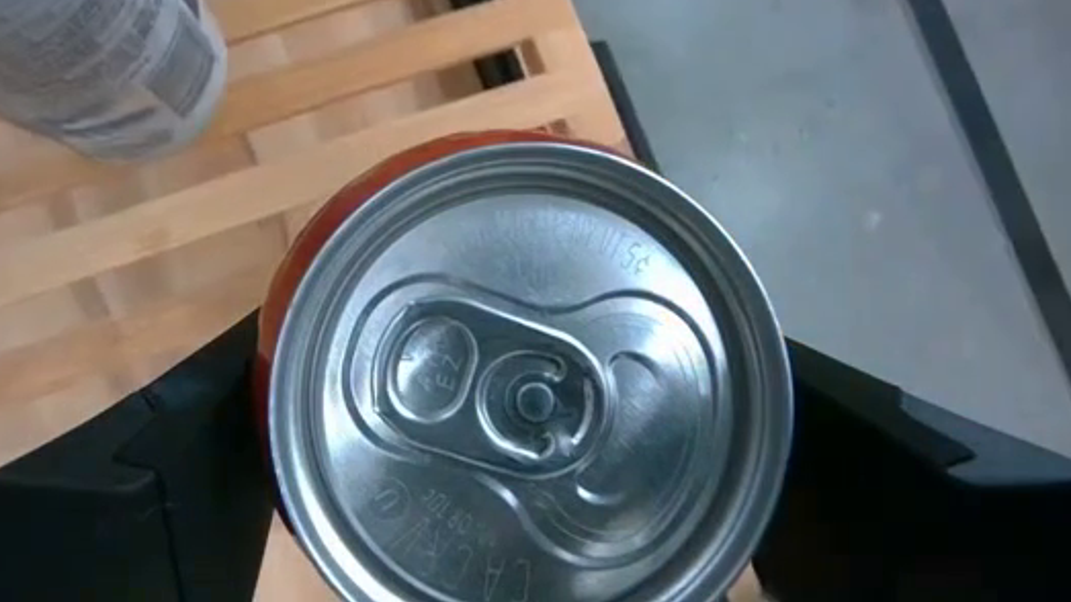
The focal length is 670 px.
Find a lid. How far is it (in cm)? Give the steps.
Location: (531, 402)
Opposite edges: (275, 373), (787, 373)
Size in pixels = 787 - 275 = 512 px
Physical size ~ 5.3 cm
Distance from the camera = focal length * physical size / size in pixels = 670 * 5.3 / 512 = 6.9 cm
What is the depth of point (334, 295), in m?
0.067
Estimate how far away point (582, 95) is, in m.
0.205
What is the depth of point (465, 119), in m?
0.200
